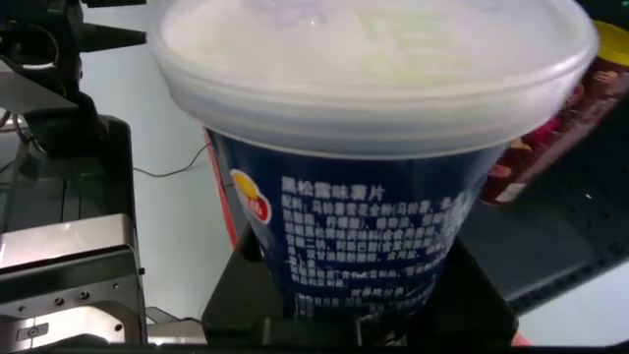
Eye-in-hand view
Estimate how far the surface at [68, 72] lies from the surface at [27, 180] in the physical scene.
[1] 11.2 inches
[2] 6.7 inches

2

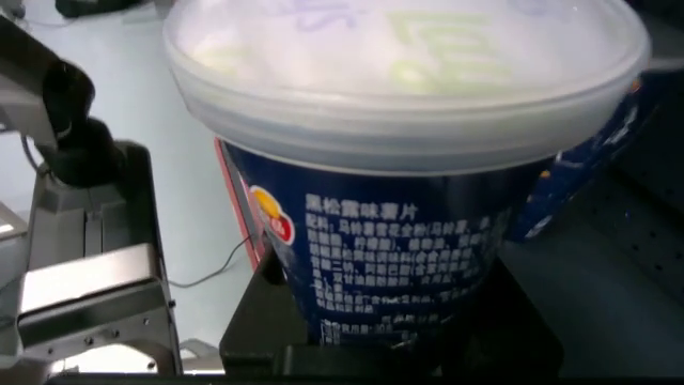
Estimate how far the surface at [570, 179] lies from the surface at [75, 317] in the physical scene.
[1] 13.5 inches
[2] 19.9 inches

2

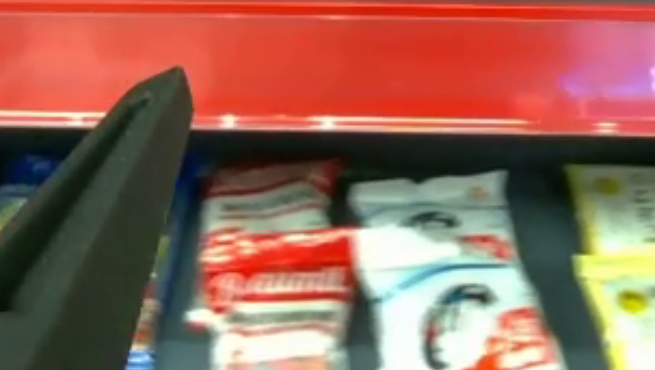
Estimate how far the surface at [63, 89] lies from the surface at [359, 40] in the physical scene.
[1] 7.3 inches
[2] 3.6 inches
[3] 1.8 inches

2

